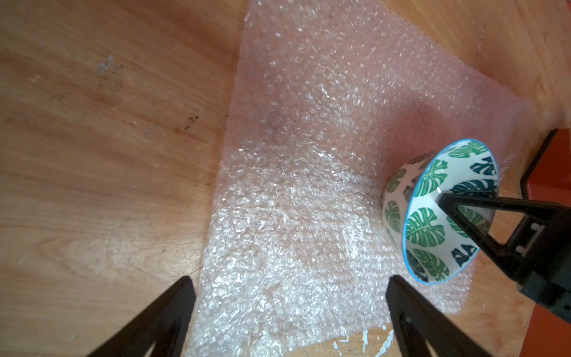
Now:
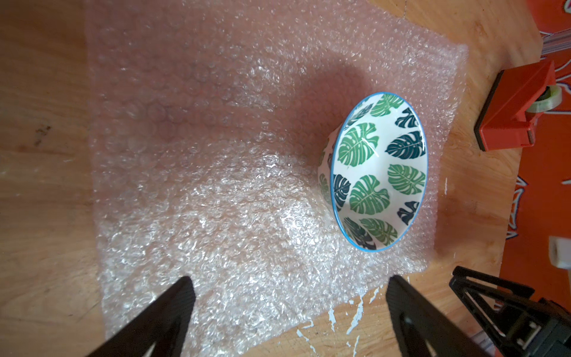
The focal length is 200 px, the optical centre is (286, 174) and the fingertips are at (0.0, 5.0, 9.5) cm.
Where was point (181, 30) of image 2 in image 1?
[304, 56]
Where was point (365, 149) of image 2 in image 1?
[429, 183]
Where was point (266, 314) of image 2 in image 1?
[316, 318]
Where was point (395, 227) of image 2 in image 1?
[447, 265]
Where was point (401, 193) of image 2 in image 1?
[459, 234]
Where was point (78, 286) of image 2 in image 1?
[184, 252]
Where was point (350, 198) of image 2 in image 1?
[406, 226]
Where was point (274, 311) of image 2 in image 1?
[322, 317]
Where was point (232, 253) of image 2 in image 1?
[302, 253]
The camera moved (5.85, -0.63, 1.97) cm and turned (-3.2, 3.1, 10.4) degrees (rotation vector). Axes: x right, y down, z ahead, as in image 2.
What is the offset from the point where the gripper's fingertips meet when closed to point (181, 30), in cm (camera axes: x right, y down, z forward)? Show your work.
In image 1: (304, 56)
Lens distortion: small
Without the rotation = (304, 56) rotated by (3.2, -3.1, -10.4) degrees = (270, 40)
Disparity in x = 270 - 181 = 89 px
Pixels from centre = 270 - 286 = -16 px
Depth = (focal length * move right - pixels from centre * move ahead) / disparity = (200 * 5.85 - (-16) * 1.97) / 89 = (1170 - (-31.52)) / 89 = 1201.52 / 89 = 13.5 cm
Right of the camera ≈ -7.1 cm
Down from the camera ≈ -9.1 cm
Offset = (right, down, depth) - fingertips = (-7.1, -9.1, 13.5) - (0.0, 5.0, 9.5) = (-7.1, -14.1, 4.0) cm
Would the fingertips close on that exact spot? no
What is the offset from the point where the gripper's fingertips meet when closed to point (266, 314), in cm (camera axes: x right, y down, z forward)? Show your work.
In image 1: (316, 318)
Lens distortion: small
Without the rotation = (316, 318) rotated by (3.2, -3.1, -10.4) degrees = (327, 294)
Disparity in x = 327 - 266 = 61 px
Pixels from centre = 327 - 286 = 41 px
Depth = (focal length * move right - pixels from centre * move ahead) / disparity = (200 * 5.85 - 41 * 1.97) / 61 = (1170 - 80.77) / 61 = 1089.23 / 61 = 17.9 cm
Right of the camera ≈ -1.8 cm
Down from the camera ≈ 11.8 cm
Offset = (right, down, depth) - fingertips = (-1.8, 11.8, 17.9) - (0.0, 5.0, 9.5) = (-1.8, 6.8, 8.4) cm
Would the fingertips close on that exact spot? no
